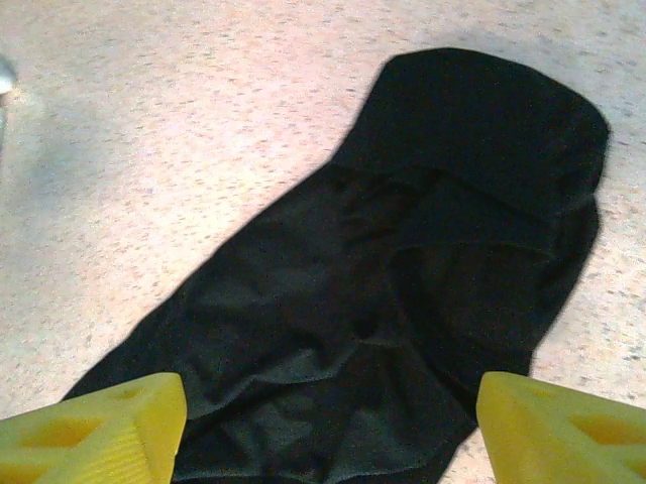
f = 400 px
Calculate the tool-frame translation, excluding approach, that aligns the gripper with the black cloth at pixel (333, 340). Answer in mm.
right by 4 mm, down by 86 mm

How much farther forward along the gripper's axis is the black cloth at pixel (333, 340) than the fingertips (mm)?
122 mm

